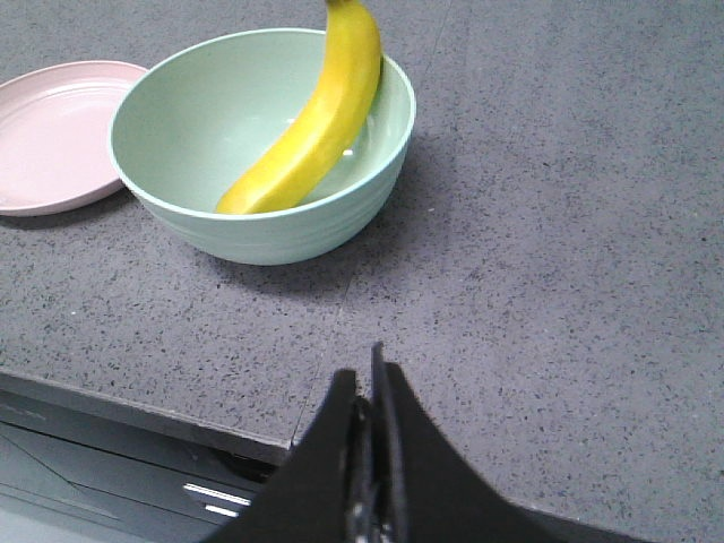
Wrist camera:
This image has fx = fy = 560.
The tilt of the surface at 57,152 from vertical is 90 degrees.
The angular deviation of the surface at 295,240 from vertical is 14 degrees.
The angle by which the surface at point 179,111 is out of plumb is 20 degrees.
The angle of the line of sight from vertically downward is 38 degrees.
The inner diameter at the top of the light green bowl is 187 millimeters.
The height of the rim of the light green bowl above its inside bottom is 87 millimeters.
